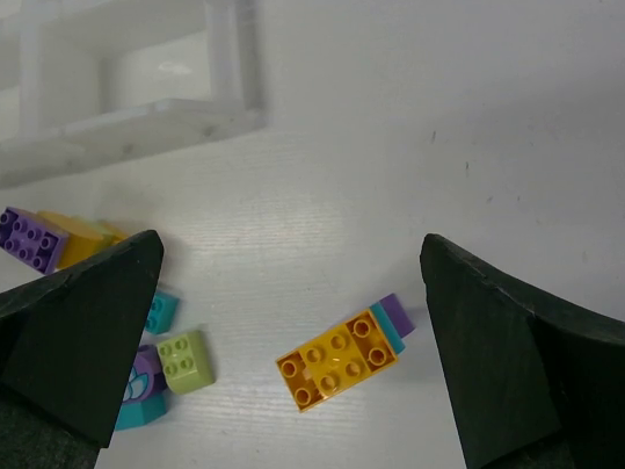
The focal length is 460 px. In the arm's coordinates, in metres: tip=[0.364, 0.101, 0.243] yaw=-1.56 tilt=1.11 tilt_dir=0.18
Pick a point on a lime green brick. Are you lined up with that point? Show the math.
Lime green brick: pixel (183, 353)
Going straight down, the gripper lands at: (390, 267)
Offset right in the image ≈ -0.171 m
Offset up in the image ≈ -0.071 m
Image right, in the arm's axes = (cos(yaw), sin(yaw)) = (cos(-1.56), sin(-1.56)) = (0.011, -1.000)
Image up, in the arm's axes = (-sin(yaw), cos(yaw)) = (1.000, 0.011)
Move = offset right × image right + offset up × image up = -0.171 × (0.011, -1.000) + (-0.071) × (1.000, 0.011) = (-0.073, 0.170) m
New position = tip + move = (0.364, 0.101) + (-0.073, 0.170) = (0.291, 0.271) m
Length of the move = √((-0.073)² + 0.170²) = 0.185 m
Lined up (within 0.02 m)? 0.185 ≥ 0.02, so no
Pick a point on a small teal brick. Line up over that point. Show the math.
Small teal brick: pixel (377, 309)
Going straight down, the gripper lands at: (390, 267)
Offset right in the image ≈ 0.006 m (as if seen from straight overhead; perspective puts the point's pixel left of the landing spot)
Offset up in the image ≈ -0.027 m
Image right, in the arm's axes = (cos(yaw), sin(yaw)) = (cos(-1.56), sin(-1.56)) = (0.011, -1.000)
Image up, in the arm's axes = (-sin(yaw), cos(yaw)) = (1.000, 0.011)
Move = offset right × image right + offset up × image up = 0.006 × (0.011, -1.000) + (-0.027) × (1.000, 0.011) = (-0.027, -0.006) m
New position = tip + move = (0.364, 0.101) + (-0.027, -0.006) = (0.337, 0.095) m
Length of the move = √((-0.027)² + (-0.006)²) = 0.028 m
Lined up to begin with (within 0.02 m)? 0.028 ≥ 0.02, so no
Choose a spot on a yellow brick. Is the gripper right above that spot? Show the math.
Yellow brick: pixel (348, 353)
Going straight down, the gripper lands at: (390, 267)
Offset right in the image ≈ -0.009 m
Offset up in the image ≈ -0.050 m
Image right, in the arm's axes = (cos(yaw), sin(yaw)) = (cos(-1.56), sin(-1.56)) = (0.011, -1.000)
Image up, in the arm's axes = (-sin(yaw), cos(yaw)) = (1.000, 0.011)
Move = offset right × image right + offset up × image up = -0.009 × (0.011, -1.000) + (-0.050) × (1.000, 0.011) = (-0.050, 0.008) m
New position = tip + move = (0.364, 0.101) + (-0.050, 0.008) = (0.314, 0.109) m
Length of the move = √((-0.050)² + 0.008²) = 0.051 m
Lined up (within 0.02 m)? 0.051 ≥ 0.02, so no
